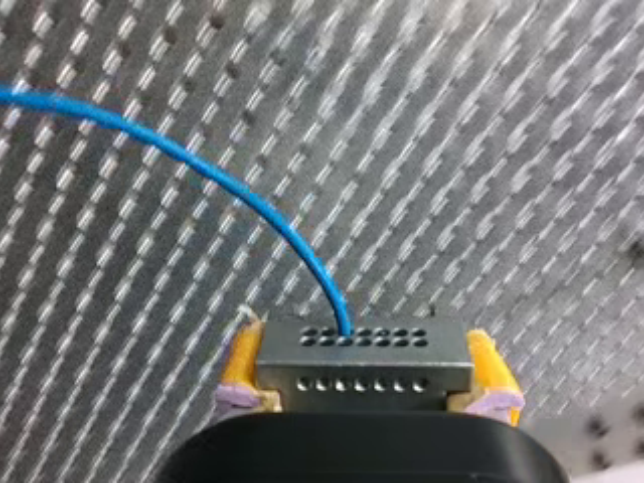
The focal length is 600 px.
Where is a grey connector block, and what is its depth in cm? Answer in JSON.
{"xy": [361, 371], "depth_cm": 11.4}
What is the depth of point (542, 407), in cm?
36.7
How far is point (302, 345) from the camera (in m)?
0.120
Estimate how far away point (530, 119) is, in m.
0.278
